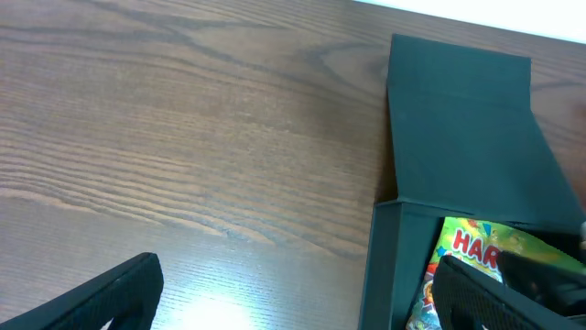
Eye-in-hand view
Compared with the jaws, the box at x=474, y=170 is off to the right.
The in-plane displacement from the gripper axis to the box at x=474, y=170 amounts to 20.3 cm to the right and 7.9 cm down.
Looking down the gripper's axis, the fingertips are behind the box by 22.7 cm.
